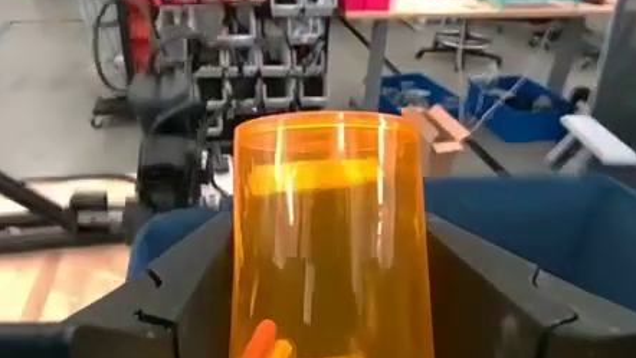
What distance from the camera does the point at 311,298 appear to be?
8.1cm

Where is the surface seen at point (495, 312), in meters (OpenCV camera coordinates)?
(0.026, 0.020, 0.072)

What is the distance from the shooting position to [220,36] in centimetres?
214.3

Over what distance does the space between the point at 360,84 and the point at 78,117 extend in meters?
1.846

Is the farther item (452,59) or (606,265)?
(452,59)

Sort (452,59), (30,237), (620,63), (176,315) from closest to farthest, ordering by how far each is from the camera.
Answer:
(176,315) < (30,237) < (620,63) < (452,59)

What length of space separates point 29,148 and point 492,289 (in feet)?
9.266

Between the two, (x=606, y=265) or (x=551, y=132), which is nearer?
(x=606, y=265)

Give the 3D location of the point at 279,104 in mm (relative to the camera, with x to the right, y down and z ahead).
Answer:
(-199, -381, 2342)

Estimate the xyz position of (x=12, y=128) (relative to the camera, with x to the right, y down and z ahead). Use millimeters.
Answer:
(-1801, -292, 2559)

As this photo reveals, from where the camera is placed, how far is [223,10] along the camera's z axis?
210.6 centimetres

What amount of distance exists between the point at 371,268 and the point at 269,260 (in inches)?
0.70

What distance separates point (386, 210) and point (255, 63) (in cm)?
224.1

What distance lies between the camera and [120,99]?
9.146ft

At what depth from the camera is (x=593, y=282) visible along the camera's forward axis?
1.329 feet

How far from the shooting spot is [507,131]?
8.936 feet

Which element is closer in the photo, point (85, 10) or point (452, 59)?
point (85, 10)

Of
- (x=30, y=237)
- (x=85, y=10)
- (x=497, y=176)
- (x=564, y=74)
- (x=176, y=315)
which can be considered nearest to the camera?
(x=176, y=315)

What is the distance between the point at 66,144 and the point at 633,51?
2.597 metres

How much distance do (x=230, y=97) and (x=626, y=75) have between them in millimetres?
1636

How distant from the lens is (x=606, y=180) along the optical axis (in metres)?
0.396

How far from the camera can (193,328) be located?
0.219 ft

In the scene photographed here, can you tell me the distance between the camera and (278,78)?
2300 millimetres
